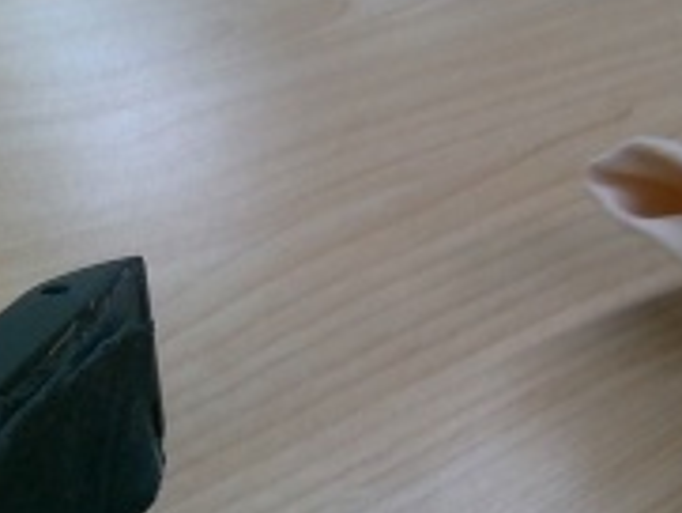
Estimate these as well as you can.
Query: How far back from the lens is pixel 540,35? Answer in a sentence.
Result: The z-distance from the camera to pixel 540,35 is 27.7 cm.
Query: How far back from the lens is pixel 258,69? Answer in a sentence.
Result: The z-distance from the camera to pixel 258,69 is 25.4 cm.
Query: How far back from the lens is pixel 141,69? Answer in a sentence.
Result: The z-distance from the camera to pixel 141,69 is 25.1 cm.
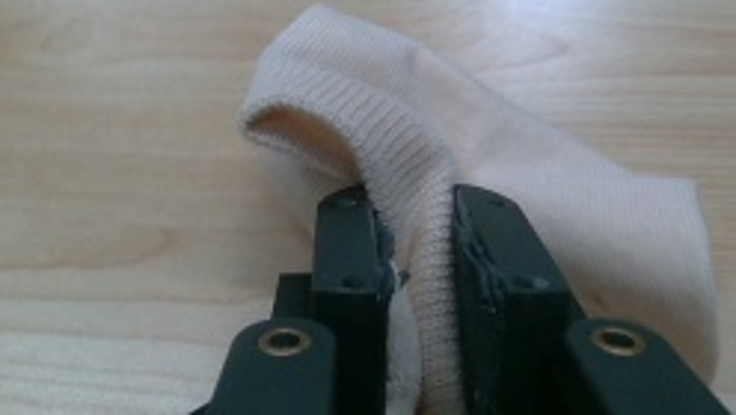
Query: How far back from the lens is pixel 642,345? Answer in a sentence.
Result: The z-distance from the camera to pixel 642,345 is 7.0 cm.
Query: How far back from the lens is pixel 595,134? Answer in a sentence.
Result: The z-distance from the camera to pixel 595,134 is 14.3 cm.
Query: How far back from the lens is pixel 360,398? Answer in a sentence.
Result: The z-distance from the camera to pixel 360,398 is 7.7 cm.
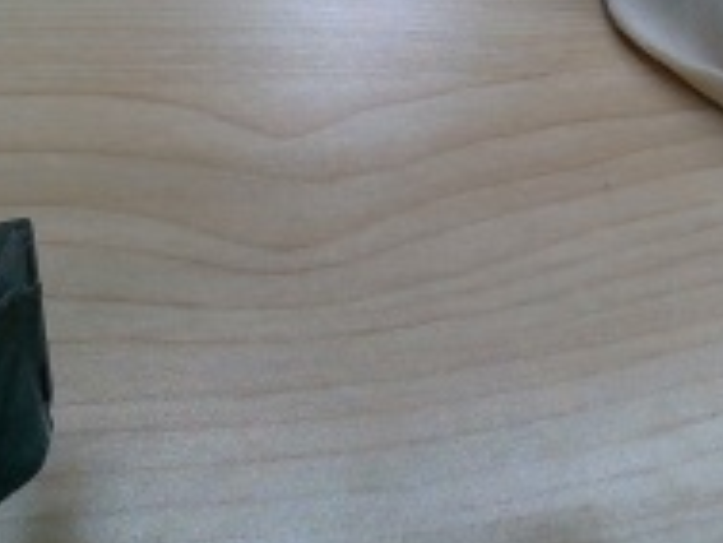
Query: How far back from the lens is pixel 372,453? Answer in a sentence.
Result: The z-distance from the camera to pixel 372,453 is 11.7 cm.
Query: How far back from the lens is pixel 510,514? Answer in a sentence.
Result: The z-distance from the camera to pixel 510,514 is 11.6 cm.
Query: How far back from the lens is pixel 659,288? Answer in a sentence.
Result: The z-distance from the camera to pixel 659,288 is 14.3 cm.
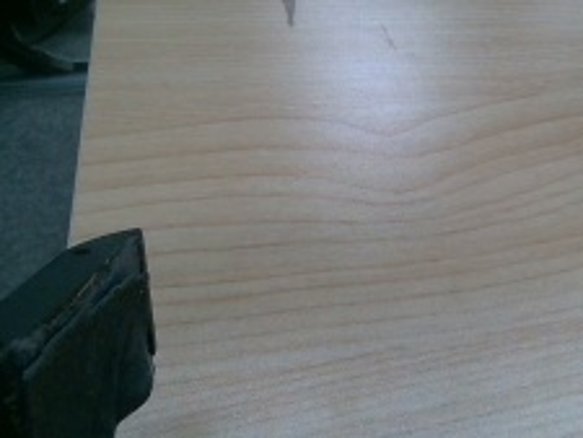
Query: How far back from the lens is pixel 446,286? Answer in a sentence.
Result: The z-distance from the camera to pixel 446,286 is 13.7 cm.
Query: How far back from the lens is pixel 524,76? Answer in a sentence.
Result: The z-distance from the camera to pixel 524,76 is 19.6 cm.
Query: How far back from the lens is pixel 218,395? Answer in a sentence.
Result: The z-distance from the camera to pixel 218,395 is 11.9 cm.
